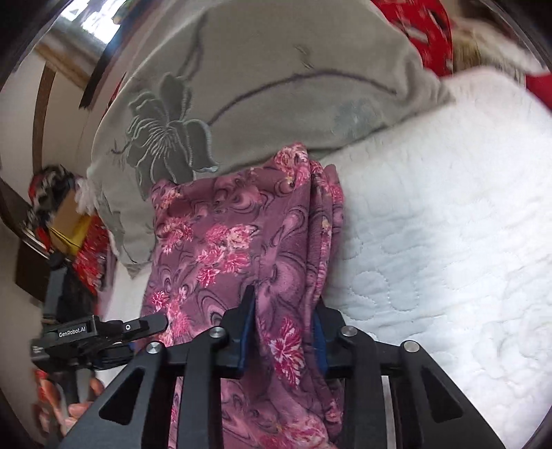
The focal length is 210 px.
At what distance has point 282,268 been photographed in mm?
104

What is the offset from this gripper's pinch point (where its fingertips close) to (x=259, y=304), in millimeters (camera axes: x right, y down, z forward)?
(-11, -4, -30)

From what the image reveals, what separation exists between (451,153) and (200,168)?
0.753 feet

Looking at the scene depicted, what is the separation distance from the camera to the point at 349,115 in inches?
6.04

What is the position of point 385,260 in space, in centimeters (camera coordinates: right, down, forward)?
(6.4, 1.5, 11.6)

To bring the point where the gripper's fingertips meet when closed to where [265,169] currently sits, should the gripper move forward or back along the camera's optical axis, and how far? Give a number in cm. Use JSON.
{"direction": "forward", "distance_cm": 3.9}

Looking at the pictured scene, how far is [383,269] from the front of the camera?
0.114m

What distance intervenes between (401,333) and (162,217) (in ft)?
0.758

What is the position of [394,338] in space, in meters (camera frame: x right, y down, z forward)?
(0.061, 0.055, 0.092)

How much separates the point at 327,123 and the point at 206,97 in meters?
0.106

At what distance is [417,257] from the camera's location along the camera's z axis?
103 millimetres

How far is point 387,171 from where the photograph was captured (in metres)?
0.143

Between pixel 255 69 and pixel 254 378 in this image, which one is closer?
pixel 254 378

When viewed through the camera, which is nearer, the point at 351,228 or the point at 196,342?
the point at 196,342

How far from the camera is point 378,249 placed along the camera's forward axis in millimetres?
122

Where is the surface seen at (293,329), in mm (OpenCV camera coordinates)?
(6, 42, 88)

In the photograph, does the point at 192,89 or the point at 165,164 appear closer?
the point at 192,89

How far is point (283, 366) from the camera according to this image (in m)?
0.081

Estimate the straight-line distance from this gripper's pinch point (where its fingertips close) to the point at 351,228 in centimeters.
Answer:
6.6

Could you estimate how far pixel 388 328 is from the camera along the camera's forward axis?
0.096m

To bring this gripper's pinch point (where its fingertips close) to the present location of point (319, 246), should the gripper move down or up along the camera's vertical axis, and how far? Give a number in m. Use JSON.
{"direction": "up", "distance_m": 0.031}

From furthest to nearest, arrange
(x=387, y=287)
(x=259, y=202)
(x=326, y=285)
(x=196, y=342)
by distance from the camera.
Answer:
(x=259, y=202) > (x=326, y=285) > (x=387, y=287) > (x=196, y=342)

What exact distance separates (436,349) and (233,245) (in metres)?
0.148

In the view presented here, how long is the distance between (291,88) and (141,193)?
0.217 m

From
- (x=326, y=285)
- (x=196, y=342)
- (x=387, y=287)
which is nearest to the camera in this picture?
(x=196, y=342)

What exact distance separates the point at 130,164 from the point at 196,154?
0.108 m

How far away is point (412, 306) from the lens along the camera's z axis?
0.094m
